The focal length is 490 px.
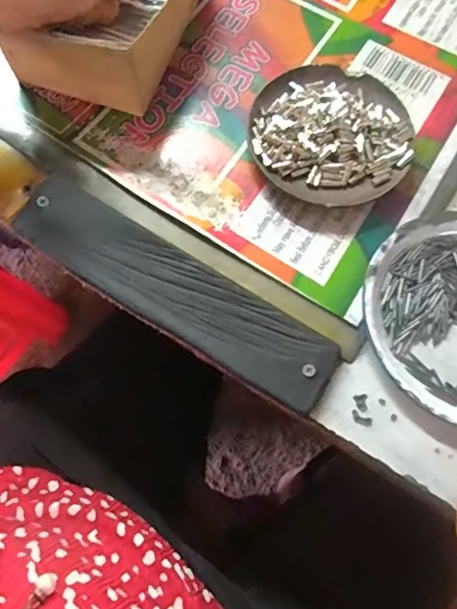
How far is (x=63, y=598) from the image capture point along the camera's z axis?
26.7 centimetres

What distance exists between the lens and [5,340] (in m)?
0.78

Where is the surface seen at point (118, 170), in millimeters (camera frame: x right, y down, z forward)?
(-80, -98, 343)

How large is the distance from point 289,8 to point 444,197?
0.20m

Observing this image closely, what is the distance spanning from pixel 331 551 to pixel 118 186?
490 mm

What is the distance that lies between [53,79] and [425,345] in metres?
0.32

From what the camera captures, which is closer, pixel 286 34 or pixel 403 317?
pixel 403 317

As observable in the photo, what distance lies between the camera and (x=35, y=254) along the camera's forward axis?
38.76 inches

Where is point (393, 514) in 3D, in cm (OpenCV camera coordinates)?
(18.2, 23.0, 58.9)

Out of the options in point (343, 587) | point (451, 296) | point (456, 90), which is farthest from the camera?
point (343, 587)

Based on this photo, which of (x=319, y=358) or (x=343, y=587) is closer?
(x=319, y=358)

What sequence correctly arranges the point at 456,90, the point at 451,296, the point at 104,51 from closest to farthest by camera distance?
the point at 104,51 → the point at 451,296 → the point at 456,90

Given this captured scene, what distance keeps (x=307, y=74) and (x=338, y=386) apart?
22.6cm

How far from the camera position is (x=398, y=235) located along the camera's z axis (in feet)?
1.08

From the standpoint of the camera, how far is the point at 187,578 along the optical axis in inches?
14.38

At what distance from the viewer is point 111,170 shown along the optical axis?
1.126 ft

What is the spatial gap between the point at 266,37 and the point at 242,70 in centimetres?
3.9

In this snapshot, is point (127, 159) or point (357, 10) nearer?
point (127, 159)

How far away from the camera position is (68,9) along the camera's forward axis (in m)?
0.29

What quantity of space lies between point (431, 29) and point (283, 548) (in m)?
0.57

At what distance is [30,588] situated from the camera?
262 mm

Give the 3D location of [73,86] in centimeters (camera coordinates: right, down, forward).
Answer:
(-12.1, -17.1, 36.1)

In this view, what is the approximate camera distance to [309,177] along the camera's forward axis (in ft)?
1.11
